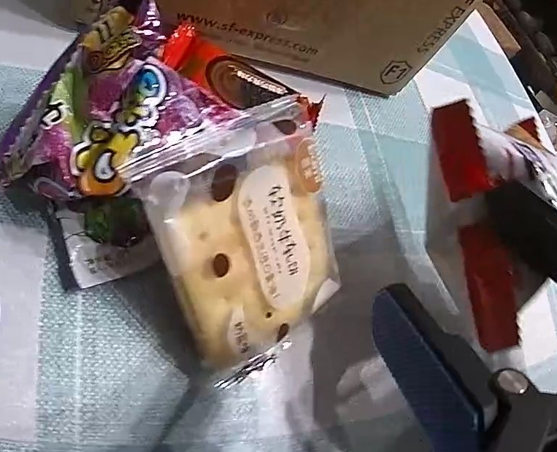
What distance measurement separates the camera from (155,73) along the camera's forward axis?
0.456 feet

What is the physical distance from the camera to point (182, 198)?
14.1cm

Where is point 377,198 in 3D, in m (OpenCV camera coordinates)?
(0.059, -0.015, 0.264)

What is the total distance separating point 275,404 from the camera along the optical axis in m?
0.179

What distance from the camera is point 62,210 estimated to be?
159 millimetres

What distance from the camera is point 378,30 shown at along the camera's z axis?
9.85 inches

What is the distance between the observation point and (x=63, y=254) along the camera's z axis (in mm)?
161

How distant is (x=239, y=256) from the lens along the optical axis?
154mm

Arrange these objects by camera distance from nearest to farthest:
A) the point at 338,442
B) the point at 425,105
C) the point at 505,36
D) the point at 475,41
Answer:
1. the point at 338,442
2. the point at 425,105
3. the point at 475,41
4. the point at 505,36

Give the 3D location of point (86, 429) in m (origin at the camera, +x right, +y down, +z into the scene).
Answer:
(-0.064, 0.076, 0.139)

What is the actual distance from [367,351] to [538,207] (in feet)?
0.343

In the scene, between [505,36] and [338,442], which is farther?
[505,36]

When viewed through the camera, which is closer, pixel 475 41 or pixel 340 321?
pixel 340 321

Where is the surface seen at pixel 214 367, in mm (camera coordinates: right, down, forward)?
(-22, 55, 165)

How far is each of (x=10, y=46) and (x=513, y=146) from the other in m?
0.244

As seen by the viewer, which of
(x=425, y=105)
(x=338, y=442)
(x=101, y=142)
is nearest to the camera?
(x=101, y=142)

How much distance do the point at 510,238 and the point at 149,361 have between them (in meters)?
0.149

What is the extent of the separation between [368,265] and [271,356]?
0.264 ft

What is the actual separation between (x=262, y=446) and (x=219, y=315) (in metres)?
0.063

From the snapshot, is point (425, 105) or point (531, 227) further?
point (425, 105)

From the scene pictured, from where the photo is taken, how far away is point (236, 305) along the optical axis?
0.158 meters

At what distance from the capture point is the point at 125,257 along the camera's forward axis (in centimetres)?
16.8
